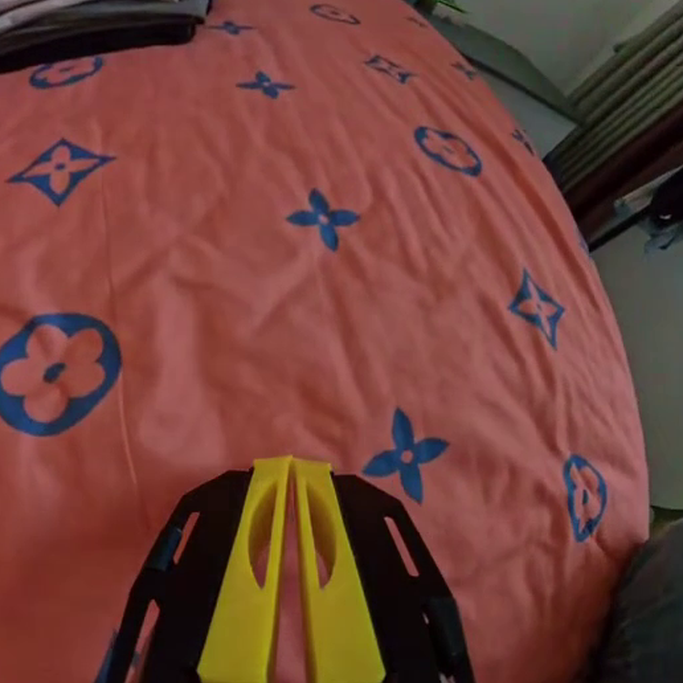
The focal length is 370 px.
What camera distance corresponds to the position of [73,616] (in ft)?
0.326

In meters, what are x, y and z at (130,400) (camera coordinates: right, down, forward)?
(-0.096, 0.023, 0.151)

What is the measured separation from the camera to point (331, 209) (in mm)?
248

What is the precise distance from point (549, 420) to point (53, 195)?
1.170ft

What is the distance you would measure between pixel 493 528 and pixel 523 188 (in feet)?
1.077

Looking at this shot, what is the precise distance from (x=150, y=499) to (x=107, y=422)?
0.041 meters

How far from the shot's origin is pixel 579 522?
0.739 feet

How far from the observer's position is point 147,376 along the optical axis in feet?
0.520

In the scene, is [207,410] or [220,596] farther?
[207,410]

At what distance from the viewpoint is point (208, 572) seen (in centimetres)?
6.6

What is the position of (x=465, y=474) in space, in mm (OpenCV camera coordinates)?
(73, 71, 200)

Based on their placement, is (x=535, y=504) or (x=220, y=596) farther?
(x=535, y=504)

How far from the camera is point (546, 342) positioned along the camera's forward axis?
0.273 metres

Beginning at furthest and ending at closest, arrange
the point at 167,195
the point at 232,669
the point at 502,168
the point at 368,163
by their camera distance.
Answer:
1. the point at 502,168
2. the point at 368,163
3. the point at 167,195
4. the point at 232,669

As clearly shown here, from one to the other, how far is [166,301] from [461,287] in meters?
0.188

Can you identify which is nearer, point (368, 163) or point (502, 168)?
point (368, 163)

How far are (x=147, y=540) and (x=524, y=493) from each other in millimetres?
220

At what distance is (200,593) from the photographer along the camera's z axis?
0.061m

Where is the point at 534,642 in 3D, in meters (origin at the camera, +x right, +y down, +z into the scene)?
(0.142, 0.184, 0.178)

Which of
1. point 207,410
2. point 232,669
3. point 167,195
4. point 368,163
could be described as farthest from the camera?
point 368,163

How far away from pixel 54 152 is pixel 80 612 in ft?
0.931

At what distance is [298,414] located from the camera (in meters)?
0.178

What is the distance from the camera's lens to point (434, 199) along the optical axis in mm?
293
